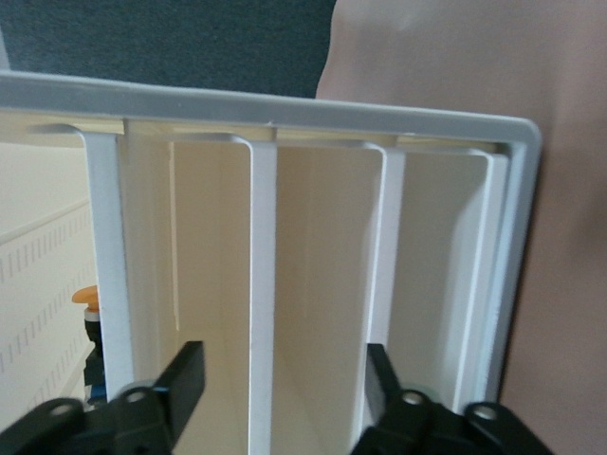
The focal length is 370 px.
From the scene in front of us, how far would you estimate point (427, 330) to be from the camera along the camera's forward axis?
0.256 metres

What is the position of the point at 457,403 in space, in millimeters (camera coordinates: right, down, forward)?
(98, 111, 236)

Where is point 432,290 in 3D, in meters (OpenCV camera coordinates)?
(0.084, 0.039, 0.245)

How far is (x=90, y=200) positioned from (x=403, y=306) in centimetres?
19.6

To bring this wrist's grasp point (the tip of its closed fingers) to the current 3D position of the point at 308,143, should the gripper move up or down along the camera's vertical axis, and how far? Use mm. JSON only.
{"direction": "up", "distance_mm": 104}

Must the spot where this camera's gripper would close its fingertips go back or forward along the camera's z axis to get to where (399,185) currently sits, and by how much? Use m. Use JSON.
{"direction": "forward", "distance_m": 0.026}

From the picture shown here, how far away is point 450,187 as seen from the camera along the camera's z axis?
21.9 cm

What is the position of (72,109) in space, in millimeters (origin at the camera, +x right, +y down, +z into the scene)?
(-86, -45, 134)

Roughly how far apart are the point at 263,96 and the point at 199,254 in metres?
0.409

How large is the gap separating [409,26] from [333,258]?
239 mm

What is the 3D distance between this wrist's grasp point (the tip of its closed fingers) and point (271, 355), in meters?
0.019

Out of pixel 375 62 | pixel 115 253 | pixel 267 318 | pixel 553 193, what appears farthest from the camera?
pixel 375 62

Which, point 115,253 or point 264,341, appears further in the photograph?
point 264,341

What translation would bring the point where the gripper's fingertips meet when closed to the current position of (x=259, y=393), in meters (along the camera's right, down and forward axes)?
(-0.014, 0.020, 0.022)

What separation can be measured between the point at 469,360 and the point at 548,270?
0.239 ft

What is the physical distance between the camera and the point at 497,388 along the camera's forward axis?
0.235 meters

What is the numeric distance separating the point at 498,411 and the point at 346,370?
0.140 m

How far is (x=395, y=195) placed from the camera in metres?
0.190

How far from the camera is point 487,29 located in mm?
246

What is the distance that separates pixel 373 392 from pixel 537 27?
220mm

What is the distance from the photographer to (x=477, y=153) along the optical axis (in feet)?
0.662

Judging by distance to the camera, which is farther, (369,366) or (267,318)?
(267,318)

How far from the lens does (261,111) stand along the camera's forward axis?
6.07 inches

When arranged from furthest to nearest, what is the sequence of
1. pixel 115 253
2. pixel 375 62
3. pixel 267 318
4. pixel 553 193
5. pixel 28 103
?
1. pixel 375 62
2. pixel 553 193
3. pixel 267 318
4. pixel 115 253
5. pixel 28 103

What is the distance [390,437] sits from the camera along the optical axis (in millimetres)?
87

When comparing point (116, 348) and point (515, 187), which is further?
point (515, 187)

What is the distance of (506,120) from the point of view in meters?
0.192
